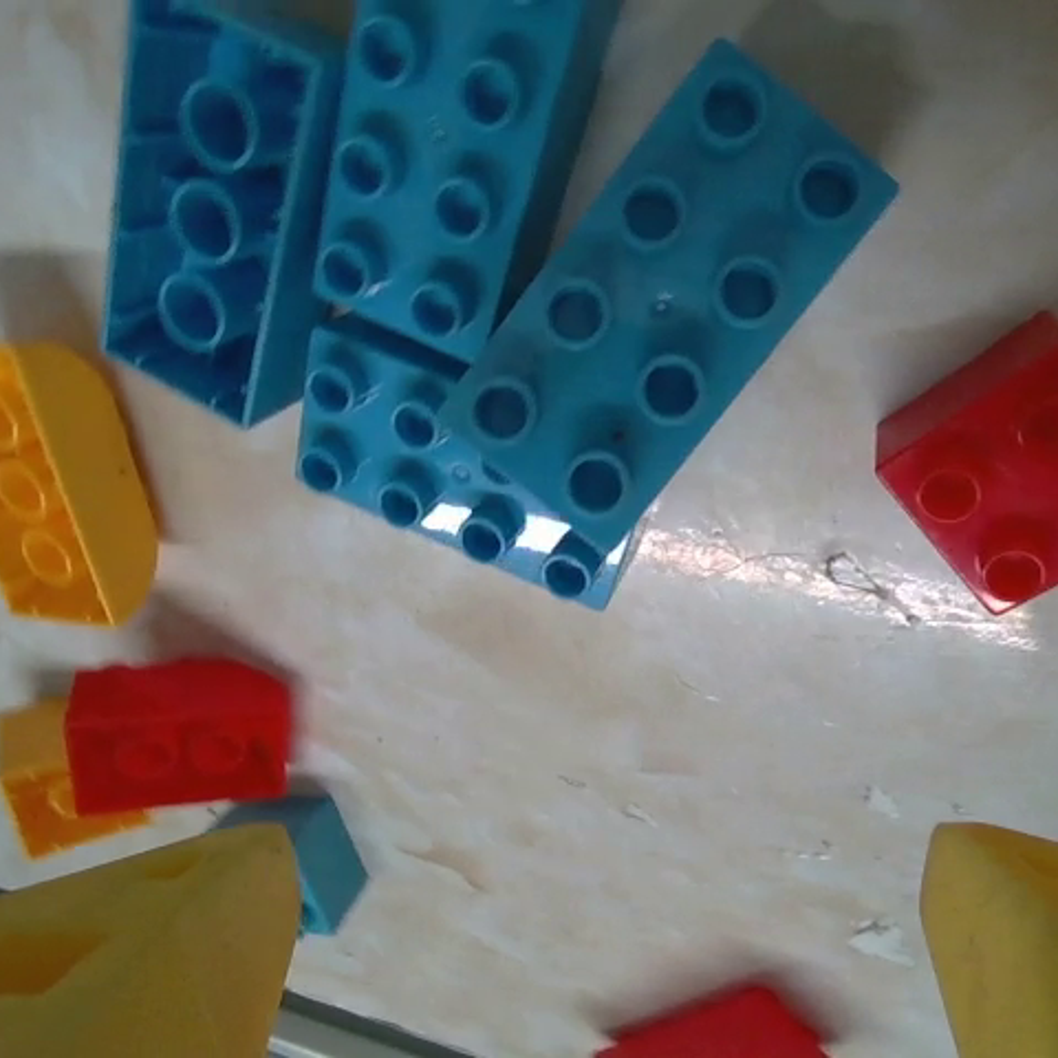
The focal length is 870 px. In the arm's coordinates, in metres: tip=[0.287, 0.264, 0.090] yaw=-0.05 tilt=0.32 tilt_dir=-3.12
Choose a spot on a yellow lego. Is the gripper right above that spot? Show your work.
Yellow lego: pixel (42, 483)
Where the gripper would land: (742, 537)
Offset right in the image ≈ -0.143 m
Offset up in the image ≈ 0.002 m
Image right, in the arm's axes = (cos(yaw), sin(yaw)) = (cos(-0.05), sin(-0.05)) = (0.999, -0.050)
Image up, in the arm's axes = (-sin(yaw), cos(yaw)) = (0.050, 0.999)
Move = offset right · image right + offset up · image up = -0.143 · (0.999, -0.050) + 0.002 · (0.050, 0.999) = (-0.143, 0.009) m
Goal = tip + move = (0.287, 0.264) + (-0.143, 0.009) = (0.144, 0.273) m
Distance to move = √((-0.143)² + 0.009²) = 0.143 m
Lined up (within 0.02 m)? 0.143 ≥ 0.02, so no
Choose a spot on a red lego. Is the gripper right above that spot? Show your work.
Red lego: pixel (1037, 459)
Where the gripper would land: (742, 537)
Offset right in the image ≈ 0.044 m
Offset up in the image ≈ 0.028 m
Image right, in the arm's axes = (cos(yaw), sin(yaw)) = (cos(-0.05), sin(-0.05)) = (0.999, -0.050)
Image up, in the arm's axes = (-sin(yaw), cos(yaw)) = (0.050, 0.999)
Move = offset right · image right + offset up · image up = 0.044 · (0.999, -0.050) + 0.028 · (0.050, 0.999) = (0.045, 0.026) m
Goal = tip + move = (0.287, 0.264) + (0.045, 0.026) = (0.332, 0.290) m
Distance to move = √(0.045² + 0.026²) = 0.052 m
Lined up (within 0.02 m)? 0.052 ≥ 0.02, so no
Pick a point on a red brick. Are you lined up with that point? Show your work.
Red brick: pixel (726, 1023)
Where the gripper would land: (742, 537)
Offset right in the image ≈ 0.008 m
Offset up in the image ≈ -0.132 m
Image right, in the arm's axes = (cos(yaw), sin(yaw)) = (cos(-0.05), sin(-0.05)) = (0.999, -0.050)
Image up, in the arm's axes = (-sin(yaw), cos(yaw)) = (0.050, 0.999)
Move = offset right · image right + offset up · image up = 0.008 · (0.999, -0.050) + (-0.132) · (0.050, 0.999) = (0.001, -0.132) m
Goal = tip + move = (0.287, 0.264) + (0.001, -0.132) = (0.288, 0.132) m
Distance to move = √(0.001² + (-0.132)²) = 0.132 m
Lined up (within 0.02 m)? 0.132 ≥ 0.02, so no
